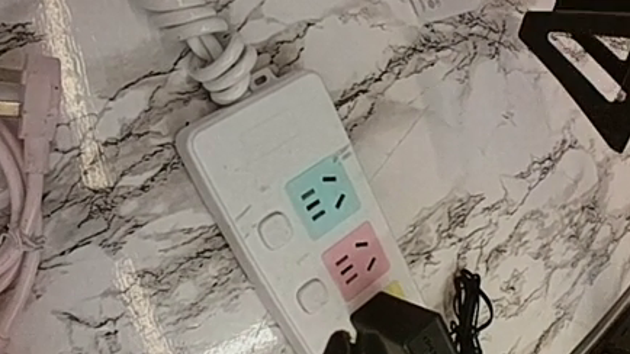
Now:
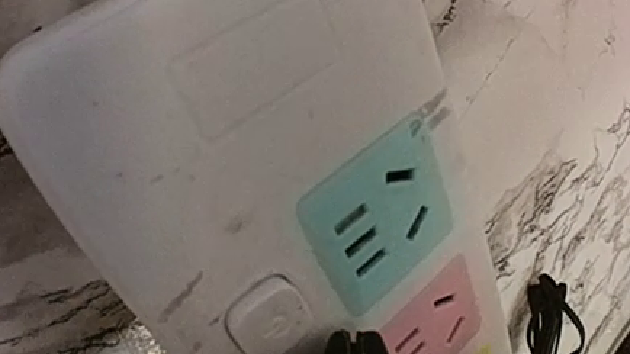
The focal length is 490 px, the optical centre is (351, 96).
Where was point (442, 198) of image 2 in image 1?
[352, 191]
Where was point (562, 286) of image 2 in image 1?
[475, 277]
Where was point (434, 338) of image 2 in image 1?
[358, 265]
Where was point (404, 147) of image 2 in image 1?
[330, 166]
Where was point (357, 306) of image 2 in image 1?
[314, 235]
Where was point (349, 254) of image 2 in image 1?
[308, 209]
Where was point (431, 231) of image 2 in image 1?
[348, 206]
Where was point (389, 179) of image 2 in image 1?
[324, 179]
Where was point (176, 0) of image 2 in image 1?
[242, 112]
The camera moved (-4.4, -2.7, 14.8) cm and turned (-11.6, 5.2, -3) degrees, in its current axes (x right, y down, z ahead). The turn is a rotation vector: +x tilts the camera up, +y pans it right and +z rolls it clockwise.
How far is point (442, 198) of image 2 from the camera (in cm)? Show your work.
Same point in image 1: (352, 191)
Lens distortion: small
Without the rotation = (352, 191) rotated by (11.6, -5.2, 3) degrees = (305, 90)
Disparity in x = 305 − 442 = -137 px
Pixels from centre = 305 − 351 = -46 px
Depth = (focal length × move right − pixels from centre × move ahead) ÷ disparity = (490 × (-4.4) − (-46) × 14.8) ÷ (-137) = (-2156 − (-680.8)) ÷ (-137) = -1475.2 ÷ (-137) = 10.8 cm
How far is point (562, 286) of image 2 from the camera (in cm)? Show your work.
Same point in image 1: (475, 277)
Lens distortion: too large to triangulate
Estimated depth ≈ 20.0 cm
